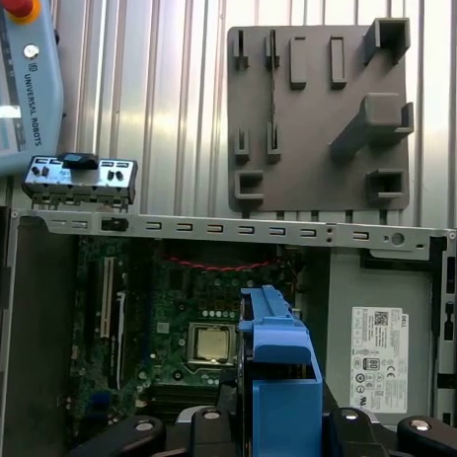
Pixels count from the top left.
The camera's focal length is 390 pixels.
> Does the white sticker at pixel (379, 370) span less than 2 cm in width? Write 1 for yes and 0 for no.
0
> Getting the motherboard at pixel (157, 303) to the blue bracket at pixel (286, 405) means moving it which way on screen, right or left?
right
> Moving the white sticker toward the motherboard at pixel (157, 303): is that a move to the left or to the right in this view?
left
